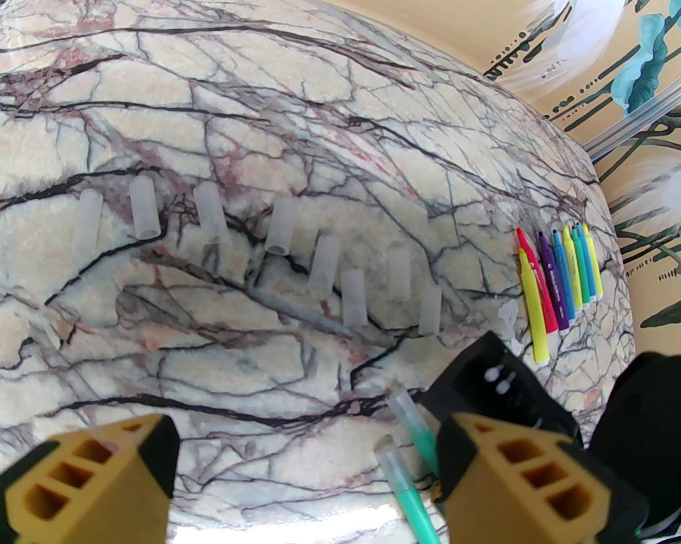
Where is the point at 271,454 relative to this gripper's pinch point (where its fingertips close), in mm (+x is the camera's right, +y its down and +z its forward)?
(-16, 66, 90)

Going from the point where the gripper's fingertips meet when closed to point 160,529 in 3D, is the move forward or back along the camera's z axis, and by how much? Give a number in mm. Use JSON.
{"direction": "back", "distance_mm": 23}

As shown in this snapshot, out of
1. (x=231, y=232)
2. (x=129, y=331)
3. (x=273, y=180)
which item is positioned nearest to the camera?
(x=129, y=331)

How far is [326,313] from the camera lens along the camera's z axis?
0.223 metres

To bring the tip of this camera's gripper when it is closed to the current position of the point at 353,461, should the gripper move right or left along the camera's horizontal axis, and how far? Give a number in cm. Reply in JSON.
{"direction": "right", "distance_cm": 3.3}

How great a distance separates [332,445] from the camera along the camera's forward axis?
197mm

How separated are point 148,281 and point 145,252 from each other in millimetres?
18

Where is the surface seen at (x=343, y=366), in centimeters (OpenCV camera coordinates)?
(2.2, 6.6, 21.6)

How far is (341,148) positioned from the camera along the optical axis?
27.2cm

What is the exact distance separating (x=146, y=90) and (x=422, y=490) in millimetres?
361

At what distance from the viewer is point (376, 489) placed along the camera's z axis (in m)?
0.196

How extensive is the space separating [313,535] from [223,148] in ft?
0.871

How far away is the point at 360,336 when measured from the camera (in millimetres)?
227

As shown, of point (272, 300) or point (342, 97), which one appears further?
point (342, 97)

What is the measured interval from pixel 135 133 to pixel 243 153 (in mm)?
80

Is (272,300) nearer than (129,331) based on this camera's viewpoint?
No

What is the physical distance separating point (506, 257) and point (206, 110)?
30.2 centimetres

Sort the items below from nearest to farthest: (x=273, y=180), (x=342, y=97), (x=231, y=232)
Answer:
(x=231, y=232) < (x=273, y=180) < (x=342, y=97)

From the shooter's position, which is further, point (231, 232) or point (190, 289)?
point (231, 232)

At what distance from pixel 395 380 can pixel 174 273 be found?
0.158 meters

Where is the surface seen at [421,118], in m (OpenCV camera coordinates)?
(0.115, -0.146, 0.330)

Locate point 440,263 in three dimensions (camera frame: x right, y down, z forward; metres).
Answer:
(0.106, 0.002, 0.273)

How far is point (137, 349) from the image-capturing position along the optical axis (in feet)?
0.569

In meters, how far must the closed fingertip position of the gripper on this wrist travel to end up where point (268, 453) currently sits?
0.112

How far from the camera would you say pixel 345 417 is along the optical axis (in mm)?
205

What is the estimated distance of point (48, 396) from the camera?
14.3 cm

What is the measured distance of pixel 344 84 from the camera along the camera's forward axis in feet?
0.988
